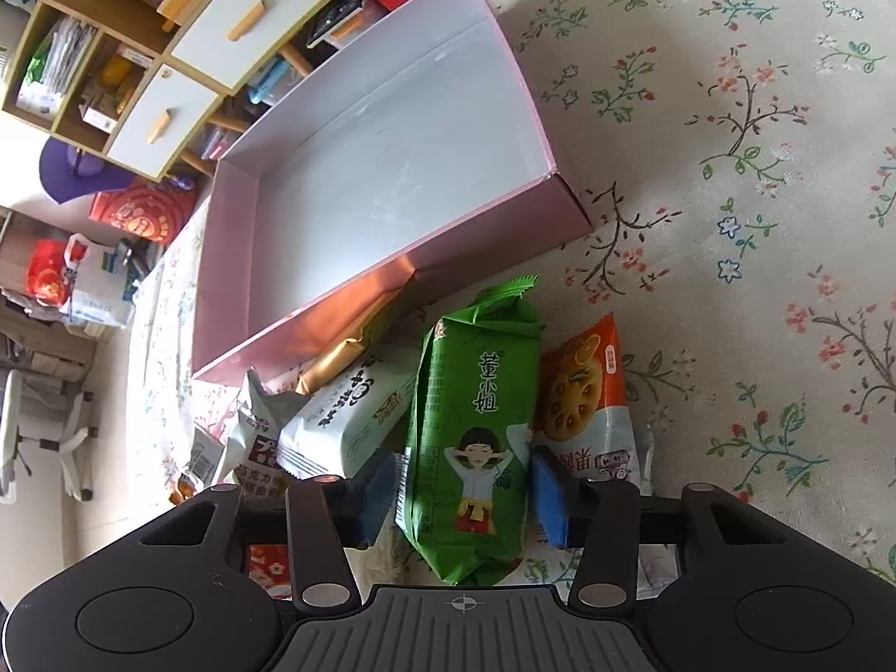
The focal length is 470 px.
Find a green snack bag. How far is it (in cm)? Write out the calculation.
Position in the image: (473, 412)
Edge pixels: (408, 423), (532, 434)
Size in pixels = √((532 − 408)² + (434 − 423)²) = 124 px
True size ≈ 4.2 cm
Depth = focal length × true size / size in pixels = 470 × 4.2 / 124 = 15.9 cm
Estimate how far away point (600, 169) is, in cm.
19.8
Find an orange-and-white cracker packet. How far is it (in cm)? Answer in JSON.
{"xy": [584, 393], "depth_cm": 16.0}
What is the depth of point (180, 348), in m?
0.392
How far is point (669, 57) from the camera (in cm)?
18.7
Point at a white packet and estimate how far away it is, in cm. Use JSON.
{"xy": [349, 419], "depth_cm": 18.4}
